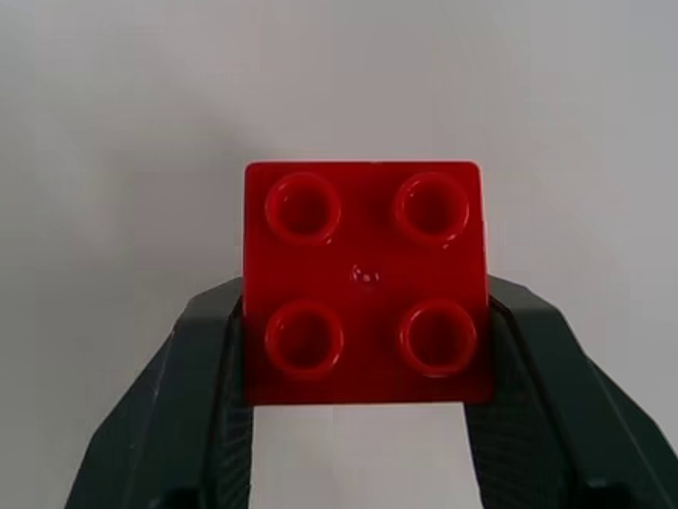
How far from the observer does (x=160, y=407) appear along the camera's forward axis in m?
0.063

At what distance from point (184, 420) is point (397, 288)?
0.032m

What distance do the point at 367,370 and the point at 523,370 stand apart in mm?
21

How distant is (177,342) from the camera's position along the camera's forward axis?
71mm

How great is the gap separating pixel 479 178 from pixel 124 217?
79 mm

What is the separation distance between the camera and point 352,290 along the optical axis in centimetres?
8.0

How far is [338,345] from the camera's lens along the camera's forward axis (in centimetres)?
7.7

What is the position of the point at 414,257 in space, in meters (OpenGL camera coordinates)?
(0.010, 0.000, -0.081)

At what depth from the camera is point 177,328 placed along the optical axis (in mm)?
75

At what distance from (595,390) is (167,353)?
47mm

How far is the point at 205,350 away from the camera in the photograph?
0.070 m

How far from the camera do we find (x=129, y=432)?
62 mm

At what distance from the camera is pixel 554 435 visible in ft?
0.203

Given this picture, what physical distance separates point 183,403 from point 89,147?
0.092m

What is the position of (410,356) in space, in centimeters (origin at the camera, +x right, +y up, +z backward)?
(0.9, -1.3, -7.7)

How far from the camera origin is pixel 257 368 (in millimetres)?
79

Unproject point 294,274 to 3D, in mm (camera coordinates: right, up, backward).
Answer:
(-6, -3, -81)

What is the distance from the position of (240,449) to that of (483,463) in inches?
1.35
